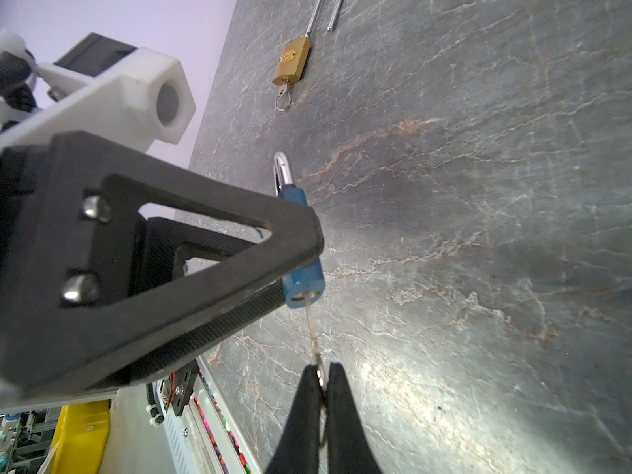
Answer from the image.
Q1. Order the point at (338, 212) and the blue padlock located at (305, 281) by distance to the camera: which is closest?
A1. blue padlock located at (305, 281)

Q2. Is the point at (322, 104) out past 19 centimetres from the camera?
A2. yes

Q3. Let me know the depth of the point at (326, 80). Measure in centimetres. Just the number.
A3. 28.7

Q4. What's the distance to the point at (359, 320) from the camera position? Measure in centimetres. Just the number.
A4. 19.8

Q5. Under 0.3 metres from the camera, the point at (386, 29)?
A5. yes

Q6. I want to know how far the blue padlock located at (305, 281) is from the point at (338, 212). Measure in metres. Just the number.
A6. 0.148

